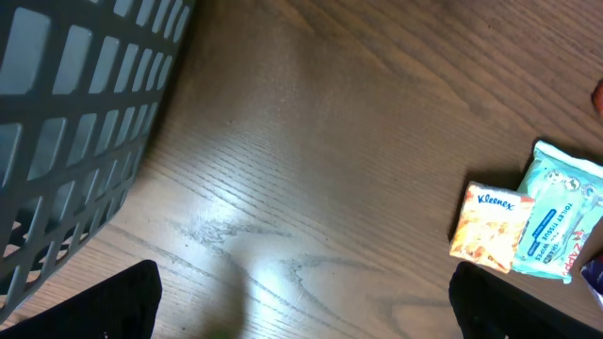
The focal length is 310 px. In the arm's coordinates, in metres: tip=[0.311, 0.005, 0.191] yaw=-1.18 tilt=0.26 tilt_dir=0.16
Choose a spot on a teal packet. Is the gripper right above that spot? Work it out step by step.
Teal packet: at (562, 183)
Going straight down, the gripper lands at: (289, 163)
Gap right in the picture ≈ 0.248 m
Gap up in the picture ≈ -0.011 m
Picture right, in the arm's axes = (cos(yaw), sin(yaw)) = (cos(-1.18), sin(-1.18)) = (0.381, -0.925)
Picture up, in the arm's axes = (-sin(yaw), cos(yaw)) = (0.925, 0.381)
Move = gap right * picture right + gap up * picture up = 0.248 * (0.381, -0.925) + (-0.011) * (0.925, 0.381) = (0.084, -0.234) m
Goal = tip + move = (0.311, 0.005) + (0.084, -0.234) = (0.395, -0.229) m
Distance to move = sqrt(0.084^2 + (-0.234)^2) = 0.249 m
Lined up (within 0.02 m)? 0.249 >= 0.02, so no
